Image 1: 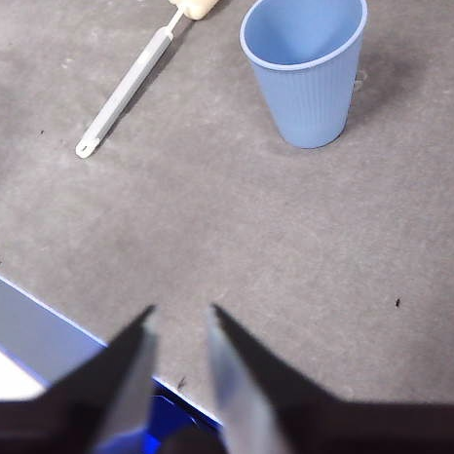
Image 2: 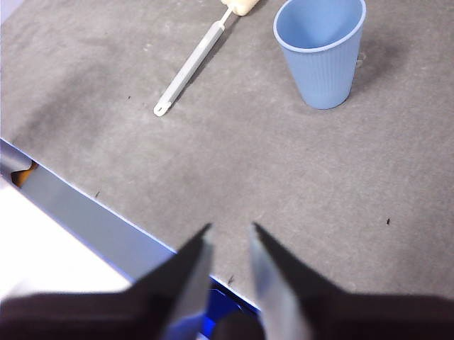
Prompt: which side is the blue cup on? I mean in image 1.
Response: Right

